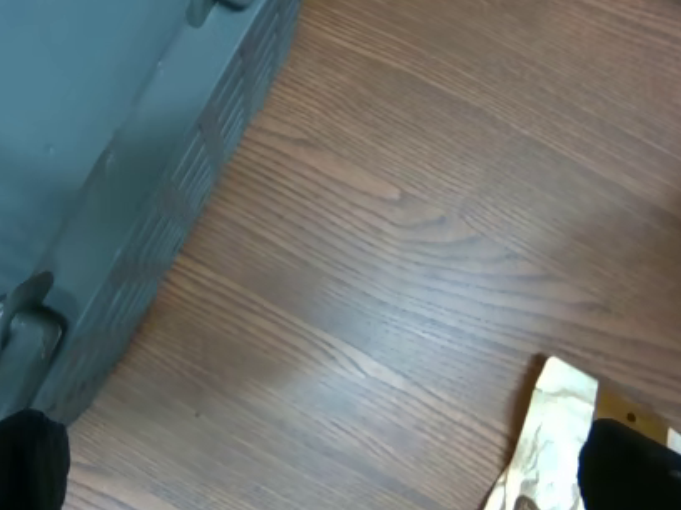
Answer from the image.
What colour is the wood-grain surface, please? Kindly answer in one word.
Brown
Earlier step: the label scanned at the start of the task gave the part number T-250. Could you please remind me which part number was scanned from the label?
T-250
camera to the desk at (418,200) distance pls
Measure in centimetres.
42.1
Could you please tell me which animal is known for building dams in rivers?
The beaver
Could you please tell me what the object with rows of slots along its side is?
It is a plastic basket or bin.
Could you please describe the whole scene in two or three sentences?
A brown wood-grain surface fills most of the view, with a blue-grey plastic container with slotted sides at the upper left. At the lower right there is a crinkled, pale, shiny item with a brown part, only partly in view. Dark gripper tips show at the two bottom corners.
